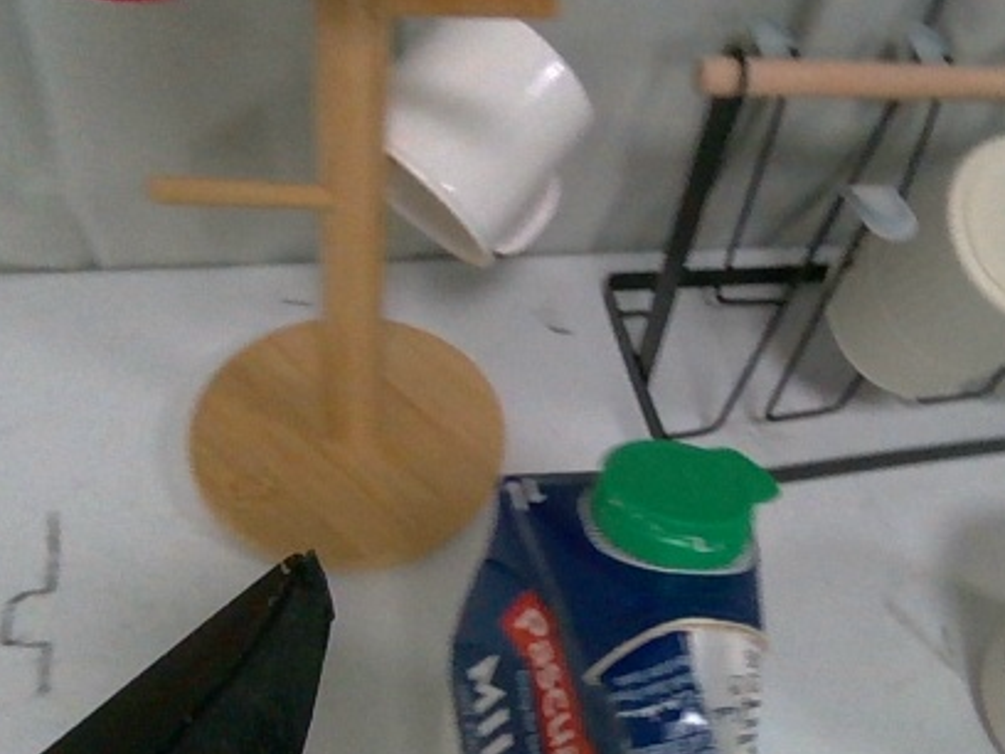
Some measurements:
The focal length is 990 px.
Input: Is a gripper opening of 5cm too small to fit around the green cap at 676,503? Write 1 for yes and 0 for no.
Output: 0
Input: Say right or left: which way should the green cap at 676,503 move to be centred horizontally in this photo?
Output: Left
